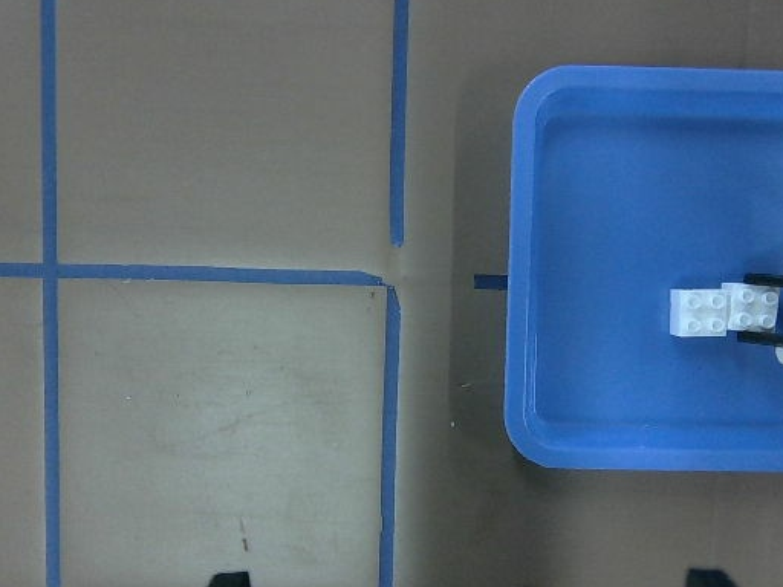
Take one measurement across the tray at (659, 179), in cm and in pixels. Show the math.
True size ~ 26.3 cm
Edges: (702, 470), (710, 71)
Size in the image = sqrt((710 - 702)**2 + (470 - 71)**2) = 399 px
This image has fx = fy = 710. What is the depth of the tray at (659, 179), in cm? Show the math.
Depth = focal length * true size / size in the image = 710 * 26.3 / 399 = 46.8 cm
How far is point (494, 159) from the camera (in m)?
0.493
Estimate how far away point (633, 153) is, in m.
0.492
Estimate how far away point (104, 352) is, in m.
0.502
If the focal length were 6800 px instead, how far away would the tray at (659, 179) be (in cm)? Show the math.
Depth = focal length * true size / size in the image = 6800 * 26.3 / 399 = 448.2 cm
